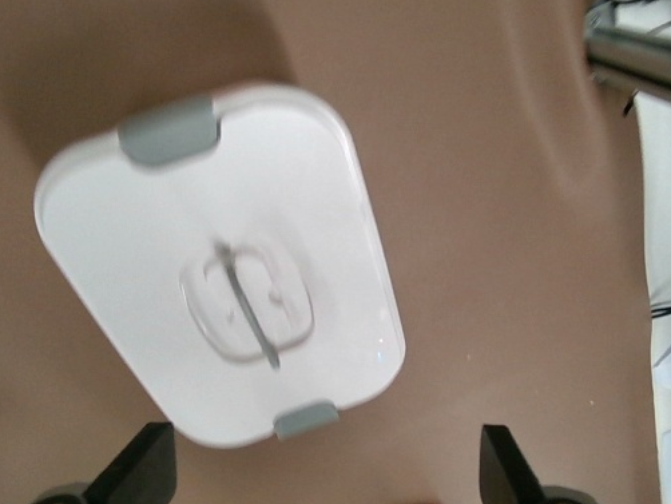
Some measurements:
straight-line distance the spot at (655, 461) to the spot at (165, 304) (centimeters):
106.1
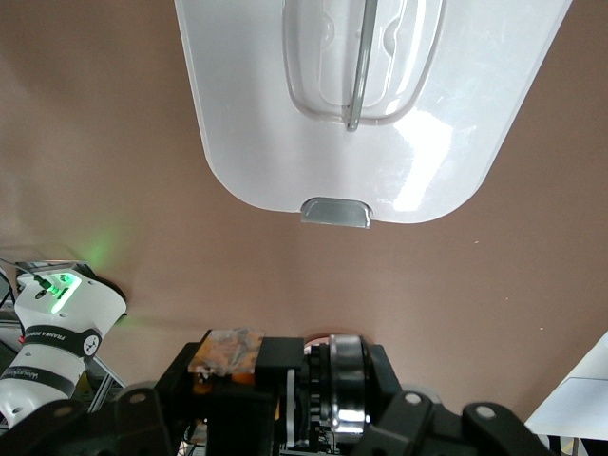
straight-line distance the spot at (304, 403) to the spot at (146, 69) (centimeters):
42.3
